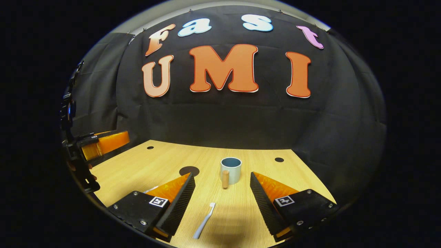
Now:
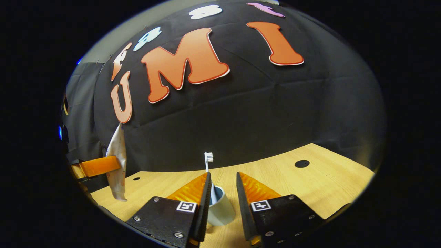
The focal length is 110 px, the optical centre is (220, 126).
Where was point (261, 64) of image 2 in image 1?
[279, 91]
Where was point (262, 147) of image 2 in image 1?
[257, 142]
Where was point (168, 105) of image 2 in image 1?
[205, 97]
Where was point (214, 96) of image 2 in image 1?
[240, 102]
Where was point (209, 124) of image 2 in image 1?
[230, 118]
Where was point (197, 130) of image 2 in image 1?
[221, 120]
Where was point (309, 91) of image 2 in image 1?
[301, 116]
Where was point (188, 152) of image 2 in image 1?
[203, 133]
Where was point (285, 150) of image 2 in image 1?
[272, 148]
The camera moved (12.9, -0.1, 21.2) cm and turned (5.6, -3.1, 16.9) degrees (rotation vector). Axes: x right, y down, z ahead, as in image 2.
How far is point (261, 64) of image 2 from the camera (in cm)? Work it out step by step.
In image 1: (279, 91)
Lens distortion: too large to triangulate
Estimated depth ≈ 32.9 cm
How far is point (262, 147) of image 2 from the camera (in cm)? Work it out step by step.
In image 1: (257, 142)
Lens distortion: small
Corrected for the turn = (257, 142) rotated by (-5.6, 3.1, -16.9) degrees = (269, 141)
Parallax in x = 269 - 262 = 7 px, too small to triangulate
Estimated depth ≈ 44.1 cm
